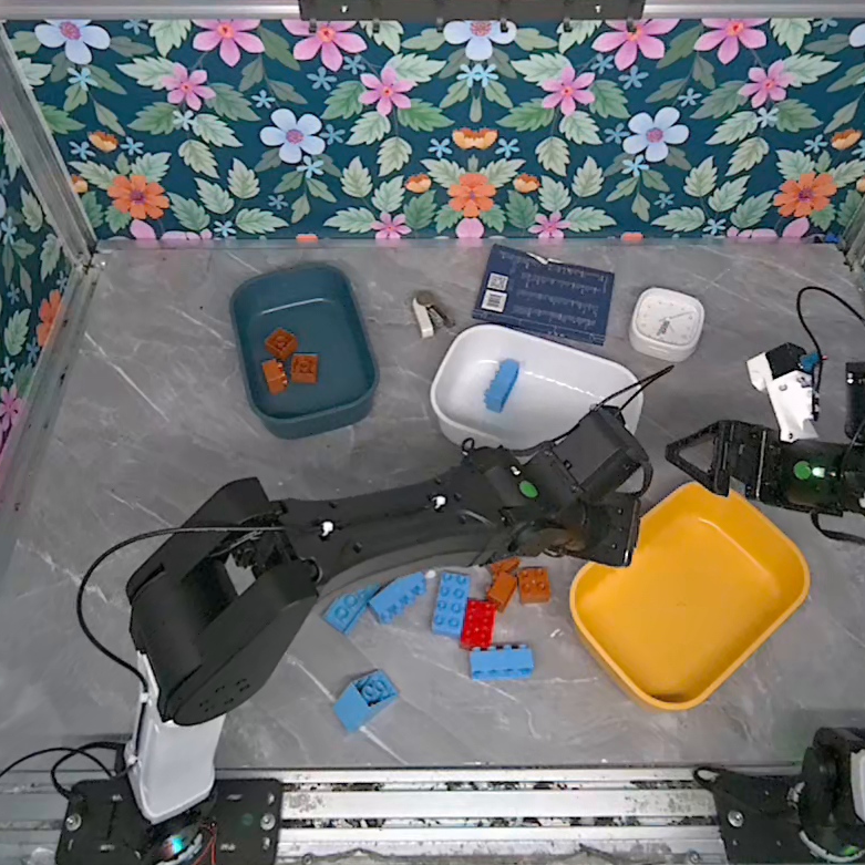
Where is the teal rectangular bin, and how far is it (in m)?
(309, 362), 1.061 m
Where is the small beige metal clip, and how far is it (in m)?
(428, 307), 1.119 m
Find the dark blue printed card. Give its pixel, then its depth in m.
(519, 288), 1.148 m
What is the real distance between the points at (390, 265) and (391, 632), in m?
0.534
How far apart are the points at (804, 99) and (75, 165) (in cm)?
100.4
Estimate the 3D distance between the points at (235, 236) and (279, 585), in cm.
86.2
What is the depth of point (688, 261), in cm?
121.7
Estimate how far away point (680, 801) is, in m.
0.763
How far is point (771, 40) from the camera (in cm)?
100.5
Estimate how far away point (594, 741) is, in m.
0.804
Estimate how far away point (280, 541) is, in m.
0.495
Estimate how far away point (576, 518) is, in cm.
69.7
